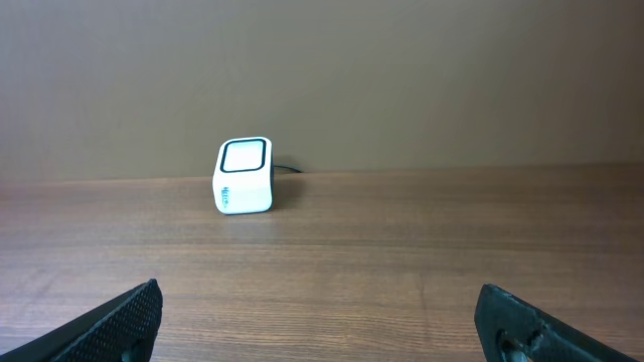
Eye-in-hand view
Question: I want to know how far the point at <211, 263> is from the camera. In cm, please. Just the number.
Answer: 41.1

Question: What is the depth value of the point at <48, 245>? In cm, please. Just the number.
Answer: 47.7

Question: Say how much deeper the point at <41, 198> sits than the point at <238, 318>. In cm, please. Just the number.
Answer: 30.1

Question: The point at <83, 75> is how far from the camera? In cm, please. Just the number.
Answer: 60.1

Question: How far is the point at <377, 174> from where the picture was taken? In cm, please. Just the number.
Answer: 61.4

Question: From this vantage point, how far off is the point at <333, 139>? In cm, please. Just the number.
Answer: 61.2

